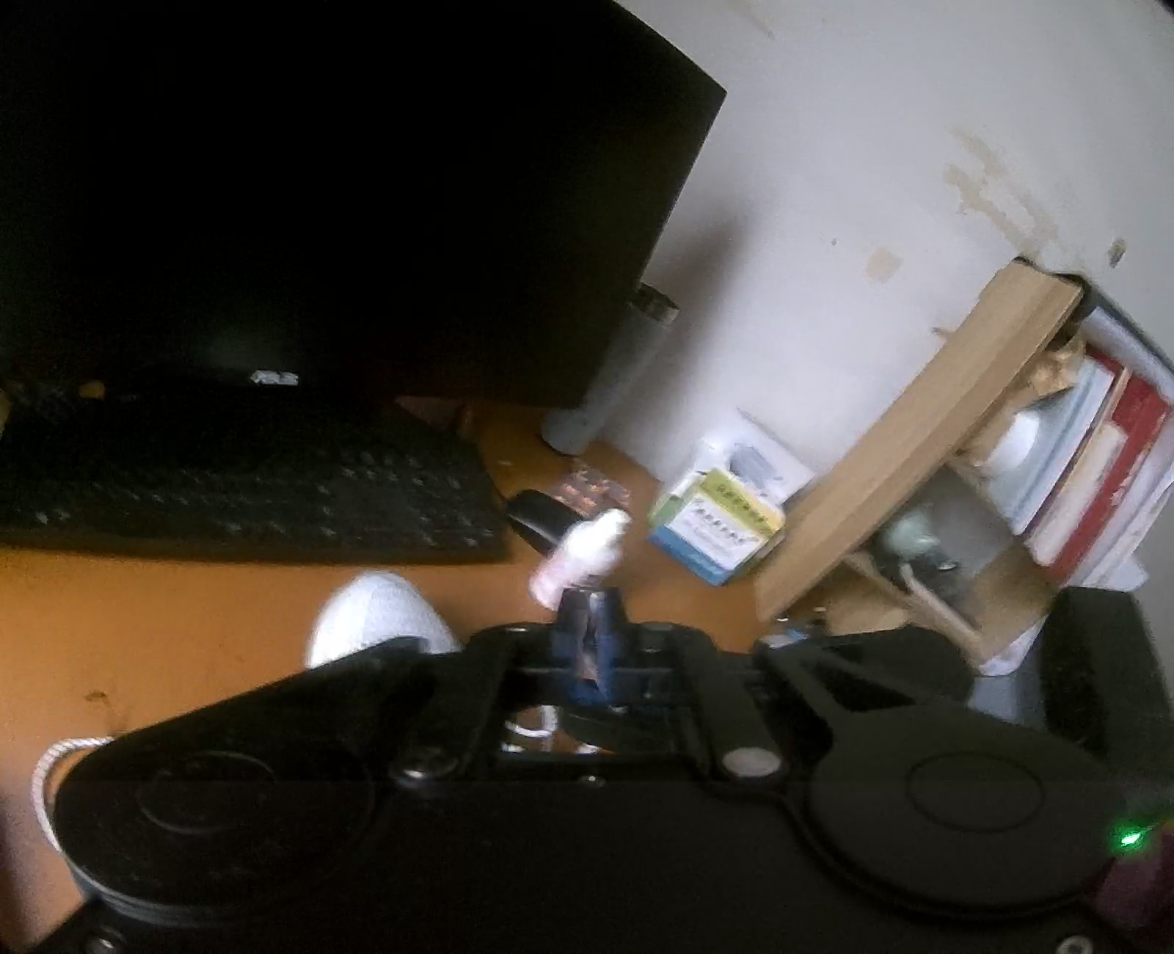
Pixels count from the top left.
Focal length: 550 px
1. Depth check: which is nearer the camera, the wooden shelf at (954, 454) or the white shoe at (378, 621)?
white shoe
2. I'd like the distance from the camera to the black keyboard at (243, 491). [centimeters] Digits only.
34
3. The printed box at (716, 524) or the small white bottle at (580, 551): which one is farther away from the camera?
printed box
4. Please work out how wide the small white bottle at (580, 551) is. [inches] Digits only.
2
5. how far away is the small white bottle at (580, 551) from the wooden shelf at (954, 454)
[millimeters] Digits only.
393
